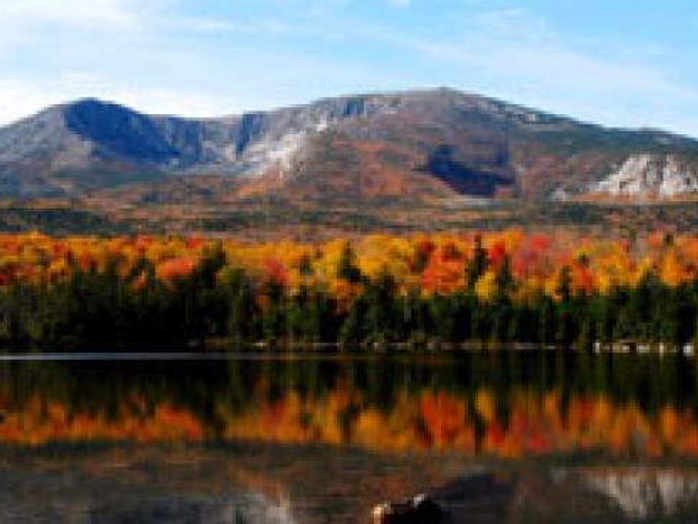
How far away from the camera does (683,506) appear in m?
29.5

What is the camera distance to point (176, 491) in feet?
101

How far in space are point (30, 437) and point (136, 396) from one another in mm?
18168

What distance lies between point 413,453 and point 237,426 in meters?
10.7

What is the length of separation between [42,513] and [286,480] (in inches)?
318

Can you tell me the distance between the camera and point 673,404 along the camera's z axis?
57849 mm

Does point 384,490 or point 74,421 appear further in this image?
point 74,421

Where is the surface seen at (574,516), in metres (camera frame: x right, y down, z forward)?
(5.39, 6.07, 27.95)

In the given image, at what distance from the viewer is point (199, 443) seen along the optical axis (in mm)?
42495

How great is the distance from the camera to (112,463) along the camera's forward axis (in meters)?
36.9

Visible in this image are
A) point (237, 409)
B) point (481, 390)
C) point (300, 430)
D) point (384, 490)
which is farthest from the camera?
point (481, 390)

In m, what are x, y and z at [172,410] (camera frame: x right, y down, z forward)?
(-8.33, 6.99, 54.55)

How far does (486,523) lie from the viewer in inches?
1042

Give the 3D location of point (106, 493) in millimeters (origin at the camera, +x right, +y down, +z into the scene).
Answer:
(-6392, 6093, 30482)

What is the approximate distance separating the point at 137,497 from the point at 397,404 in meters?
29.0

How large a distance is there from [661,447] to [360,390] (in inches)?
1032

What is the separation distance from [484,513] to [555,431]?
62.9 feet

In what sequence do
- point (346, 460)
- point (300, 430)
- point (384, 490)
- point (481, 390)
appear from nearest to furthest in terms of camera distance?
point (384, 490), point (346, 460), point (300, 430), point (481, 390)

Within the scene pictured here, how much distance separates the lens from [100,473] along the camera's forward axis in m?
34.4

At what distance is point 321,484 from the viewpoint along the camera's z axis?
32.2 metres

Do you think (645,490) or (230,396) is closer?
(645,490)

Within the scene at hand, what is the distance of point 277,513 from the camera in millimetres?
27558

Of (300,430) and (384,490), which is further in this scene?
(300,430)
